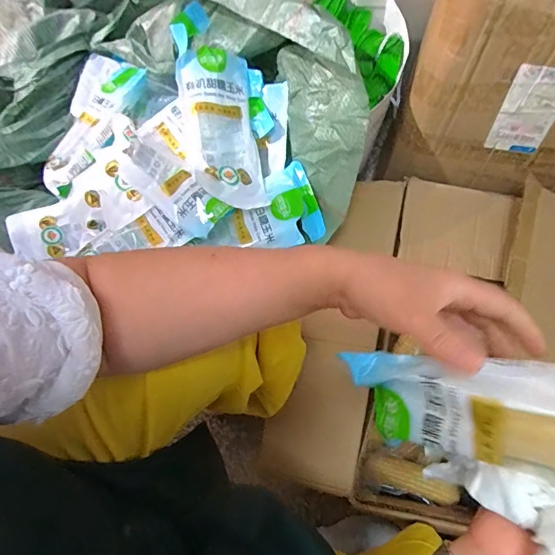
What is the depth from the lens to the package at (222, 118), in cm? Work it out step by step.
Edges: (207, 47), (233, 207)
Actual size across the view ≈ 24.9 cm
Size in pixels = √((233 − 207)² + (207 − 47)²) = 162 px
Focal length ≈ 420 px
Distance from the camera = focal length × actual size ÷ size in pixels = 420 × 24.9 ÷ 162 = 64.6 cm
